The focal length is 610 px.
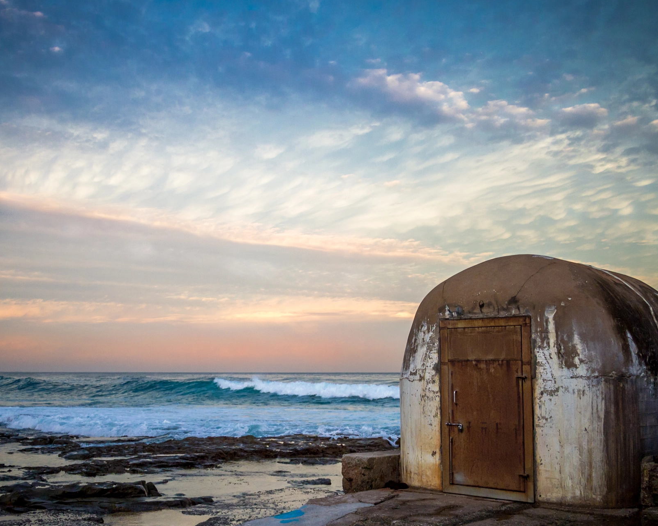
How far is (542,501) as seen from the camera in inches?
255

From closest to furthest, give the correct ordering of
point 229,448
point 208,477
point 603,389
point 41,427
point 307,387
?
point 603,389 → point 208,477 → point 229,448 → point 41,427 → point 307,387

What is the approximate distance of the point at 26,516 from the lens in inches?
332

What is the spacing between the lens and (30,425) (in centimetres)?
2418

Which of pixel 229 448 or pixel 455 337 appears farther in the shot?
pixel 229 448

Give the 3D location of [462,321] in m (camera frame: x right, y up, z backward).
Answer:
(1.61, -0.71, -7.28)

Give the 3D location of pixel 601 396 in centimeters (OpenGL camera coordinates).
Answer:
(288, -141, -628)

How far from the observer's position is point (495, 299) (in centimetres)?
711

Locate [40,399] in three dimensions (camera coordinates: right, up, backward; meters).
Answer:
(-18.37, -8.75, -39.60)

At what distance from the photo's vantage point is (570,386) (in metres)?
6.44

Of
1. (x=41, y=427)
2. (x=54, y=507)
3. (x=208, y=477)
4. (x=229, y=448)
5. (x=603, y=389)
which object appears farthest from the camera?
(x=41, y=427)

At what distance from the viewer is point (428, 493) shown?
23.8ft

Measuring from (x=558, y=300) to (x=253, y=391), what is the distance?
36.4 metres

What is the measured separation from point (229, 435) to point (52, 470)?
8101 mm

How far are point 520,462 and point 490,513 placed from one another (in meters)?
0.74

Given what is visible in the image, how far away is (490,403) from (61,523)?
570 centimetres

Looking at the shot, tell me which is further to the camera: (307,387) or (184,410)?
(307,387)

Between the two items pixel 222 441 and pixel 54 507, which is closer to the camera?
pixel 54 507

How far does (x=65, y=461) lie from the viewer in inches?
557

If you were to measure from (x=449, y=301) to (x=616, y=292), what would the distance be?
1.92 m

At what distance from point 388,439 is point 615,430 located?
508 inches

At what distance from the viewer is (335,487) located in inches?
419

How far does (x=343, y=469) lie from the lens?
26.6 ft
